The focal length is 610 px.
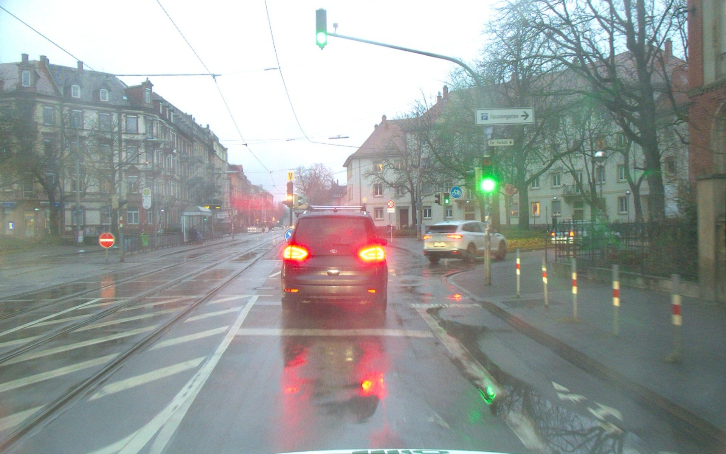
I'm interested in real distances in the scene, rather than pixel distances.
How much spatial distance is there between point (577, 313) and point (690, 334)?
181 centimetres

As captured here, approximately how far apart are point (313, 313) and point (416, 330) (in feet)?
5.34

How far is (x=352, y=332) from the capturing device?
920cm

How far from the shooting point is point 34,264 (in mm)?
25067

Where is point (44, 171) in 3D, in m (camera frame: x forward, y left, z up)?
(44.46, 23.61, 3.63)

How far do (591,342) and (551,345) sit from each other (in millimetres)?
589

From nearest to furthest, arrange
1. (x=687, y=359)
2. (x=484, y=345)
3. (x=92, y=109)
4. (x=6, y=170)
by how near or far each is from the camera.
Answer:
(x=687, y=359) < (x=484, y=345) < (x=6, y=170) < (x=92, y=109)

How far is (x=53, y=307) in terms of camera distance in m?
25.1

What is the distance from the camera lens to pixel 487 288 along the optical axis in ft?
48.1

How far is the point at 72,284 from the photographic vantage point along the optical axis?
25.5 metres

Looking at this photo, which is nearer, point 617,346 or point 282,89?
point 617,346

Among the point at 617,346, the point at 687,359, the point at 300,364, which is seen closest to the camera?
the point at 687,359

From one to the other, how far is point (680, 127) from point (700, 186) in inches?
61.3

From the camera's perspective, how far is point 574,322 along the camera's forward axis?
9.01 m

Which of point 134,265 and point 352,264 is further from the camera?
point 134,265

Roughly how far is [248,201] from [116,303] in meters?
7.01

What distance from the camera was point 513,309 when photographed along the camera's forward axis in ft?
34.7

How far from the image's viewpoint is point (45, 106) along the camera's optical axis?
2743 inches

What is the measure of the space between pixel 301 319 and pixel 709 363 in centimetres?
579

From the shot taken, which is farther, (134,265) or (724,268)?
(134,265)

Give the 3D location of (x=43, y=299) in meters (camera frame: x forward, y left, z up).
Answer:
(25.03, 13.35, -2.95)

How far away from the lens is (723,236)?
10.2m

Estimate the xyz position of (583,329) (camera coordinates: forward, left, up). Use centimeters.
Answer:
(854, -300, -141)
